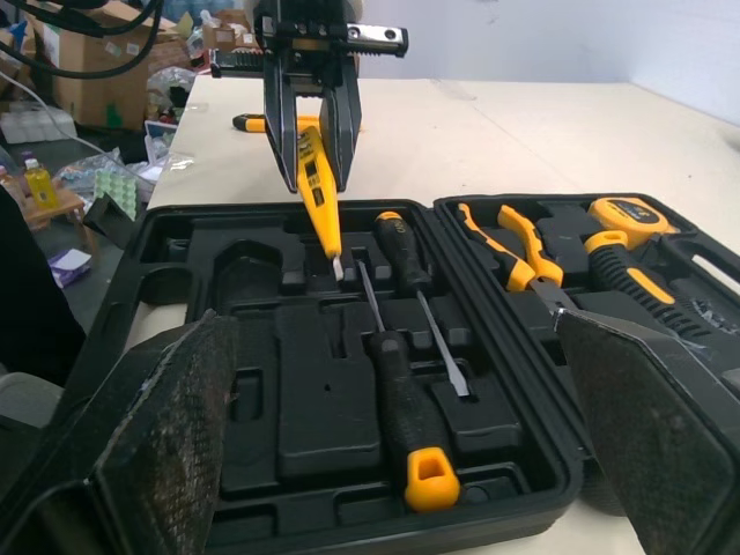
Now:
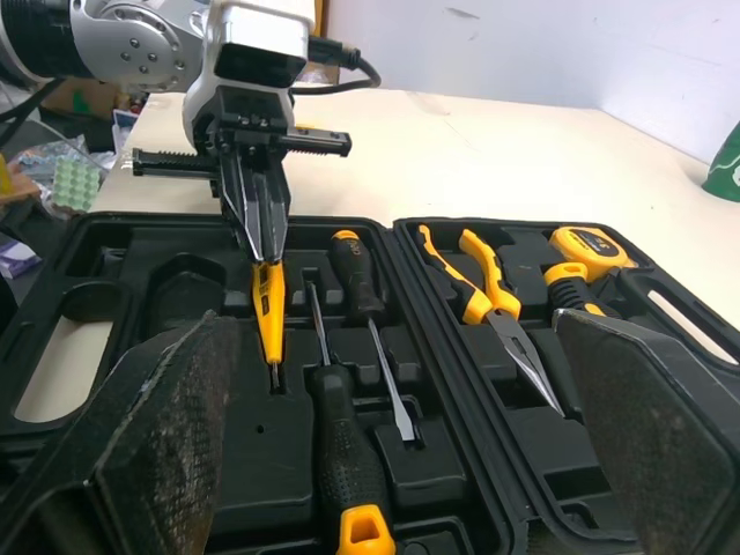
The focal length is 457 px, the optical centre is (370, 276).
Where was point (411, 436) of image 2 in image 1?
[465, 392]
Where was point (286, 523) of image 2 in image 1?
[358, 467]
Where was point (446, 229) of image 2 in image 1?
[485, 206]
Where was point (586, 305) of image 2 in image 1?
[629, 270]
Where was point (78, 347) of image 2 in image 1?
[154, 327]
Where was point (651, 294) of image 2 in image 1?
[695, 257]
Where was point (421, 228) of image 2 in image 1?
[460, 206]
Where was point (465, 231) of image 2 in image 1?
[503, 207]
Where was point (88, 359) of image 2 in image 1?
hidden
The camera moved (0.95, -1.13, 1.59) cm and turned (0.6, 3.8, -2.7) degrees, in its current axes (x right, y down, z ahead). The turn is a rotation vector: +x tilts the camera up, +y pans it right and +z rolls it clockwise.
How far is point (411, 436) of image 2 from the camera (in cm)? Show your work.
Match in image 1: (465, 392)
Lens distortion: small
With the camera's turn undone = (465, 392) rotated by (-0.6, -3.8, 2.7) degrees = (428, 399)
Parallax in y = 399 - 436 = -37 px
Pixels from centre = 399 - 276 = 123 px
Depth = (focal length * move down - pixels from centre * move ahead) / parallax = (457 * (-1.13) - 123 * 1.59) / (-37) = (-516.41 - 195.57) / (-37) = -711.98 / (-37) = 19.2 cm
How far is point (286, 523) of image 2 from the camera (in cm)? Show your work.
Match in image 1: (358, 467)
Lens distortion: small
With the camera's turn undone = (358, 467) rotated by (-0.6, -3.8, 2.7) degrees = (318, 472)
Parallax in y = 472 - 523 = -51 px
Pixels from centre = 472 - 276 = 196 px
Depth = (focal length * move down - pixels from centre * move ahead) / parallax = (457 * (-1.13) - 196 * 1.59) / (-51) = (-516.41 - 311.64) / (-51) = -828.05 / (-51) = 16.2 cm
